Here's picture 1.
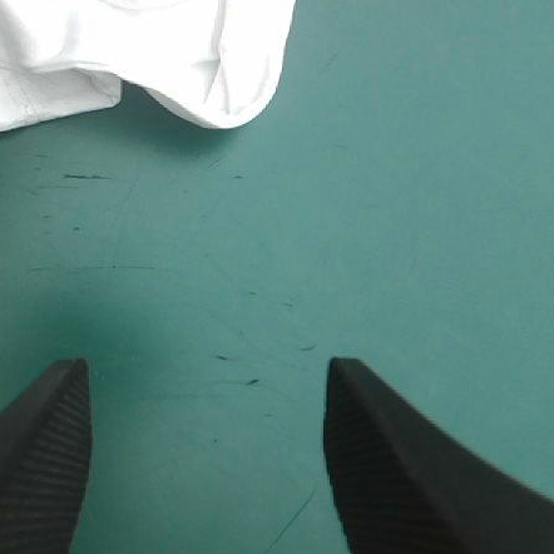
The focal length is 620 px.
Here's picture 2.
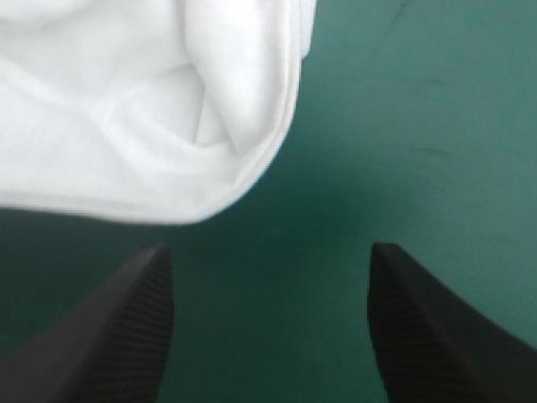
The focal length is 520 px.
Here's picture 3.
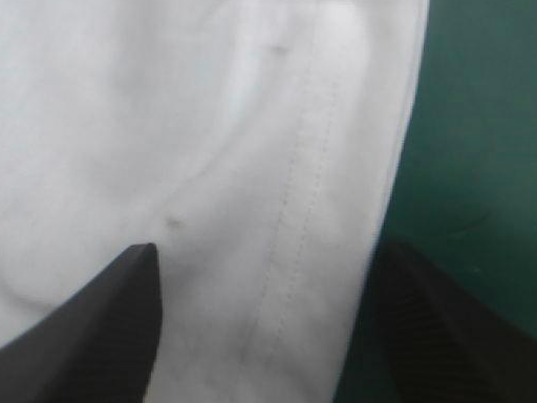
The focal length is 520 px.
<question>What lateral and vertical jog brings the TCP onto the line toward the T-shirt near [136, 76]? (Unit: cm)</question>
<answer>3.2 centimetres left and 4.4 centimetres up.</answer>
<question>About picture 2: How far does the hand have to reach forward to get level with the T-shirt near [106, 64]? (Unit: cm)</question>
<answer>5.7 centimetres.</answer>
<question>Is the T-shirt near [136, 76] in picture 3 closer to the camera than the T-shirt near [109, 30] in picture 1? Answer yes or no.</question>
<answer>Yes.</answer>
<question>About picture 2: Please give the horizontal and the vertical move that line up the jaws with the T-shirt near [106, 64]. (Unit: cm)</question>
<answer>5.0 centimetres left and 3.9 centimetres up.</answer>
